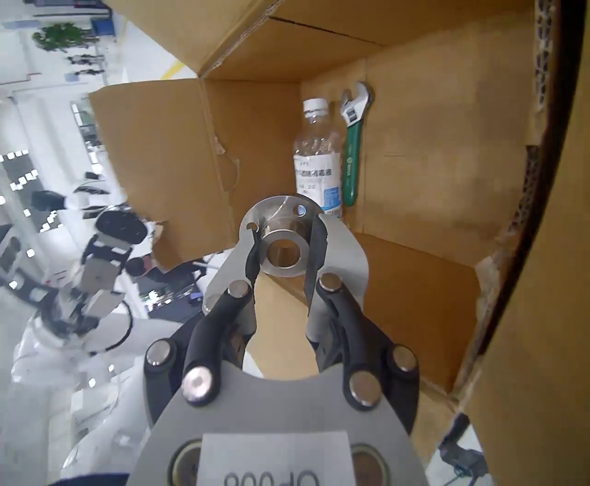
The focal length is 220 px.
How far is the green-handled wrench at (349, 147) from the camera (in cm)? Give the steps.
Actual size ≈ 13.4 cm
Edges: (342, 191), (360, 82)
Size in the image = √((360 − 342)² + (191 − 82)²) = 110 px
Distance from the camera = focal length × actual size ÷ size in the image = 220 × 13.4 ÷ 110 = 26.8 cm
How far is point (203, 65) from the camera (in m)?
0.224
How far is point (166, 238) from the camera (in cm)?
29.4
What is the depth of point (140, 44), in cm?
308.3
